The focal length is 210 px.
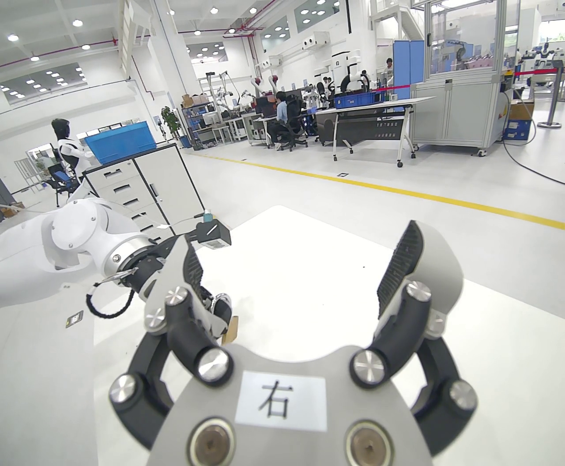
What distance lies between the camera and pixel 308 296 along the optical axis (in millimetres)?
434

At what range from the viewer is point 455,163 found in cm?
257.9

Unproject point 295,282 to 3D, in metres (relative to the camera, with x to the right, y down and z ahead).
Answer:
(0.024, 0.140, 0.479)

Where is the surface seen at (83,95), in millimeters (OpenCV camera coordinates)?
(-5791, -3543, 5547)

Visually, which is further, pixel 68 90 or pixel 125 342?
pixel 68 90

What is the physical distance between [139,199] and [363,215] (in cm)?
214.0

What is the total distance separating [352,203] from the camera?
7.611ft

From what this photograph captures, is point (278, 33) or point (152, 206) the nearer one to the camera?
point (152, 206)

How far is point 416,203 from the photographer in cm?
202.9

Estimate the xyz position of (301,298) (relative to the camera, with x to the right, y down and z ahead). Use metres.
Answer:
(0.035, 0.162, 0.435)

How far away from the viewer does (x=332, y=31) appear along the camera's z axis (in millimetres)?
5930

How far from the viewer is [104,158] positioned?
1748mm

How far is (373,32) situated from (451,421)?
749.9 centimetres

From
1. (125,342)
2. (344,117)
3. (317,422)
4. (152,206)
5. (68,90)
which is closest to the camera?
(317,422)

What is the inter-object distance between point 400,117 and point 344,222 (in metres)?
1.811

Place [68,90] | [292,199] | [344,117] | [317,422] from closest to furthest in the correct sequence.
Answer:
[317,422] → [292,199] → [344,117] → [68,90]

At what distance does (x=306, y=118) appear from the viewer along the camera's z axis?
16.847 feet

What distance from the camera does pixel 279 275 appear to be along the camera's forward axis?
510 millimetres

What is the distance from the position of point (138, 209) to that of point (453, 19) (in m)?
4.083

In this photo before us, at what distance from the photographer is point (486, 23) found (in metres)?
2.110

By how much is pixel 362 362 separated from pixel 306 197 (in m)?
2.663

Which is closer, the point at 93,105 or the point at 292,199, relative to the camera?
the point at 292,199

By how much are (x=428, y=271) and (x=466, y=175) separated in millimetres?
2950
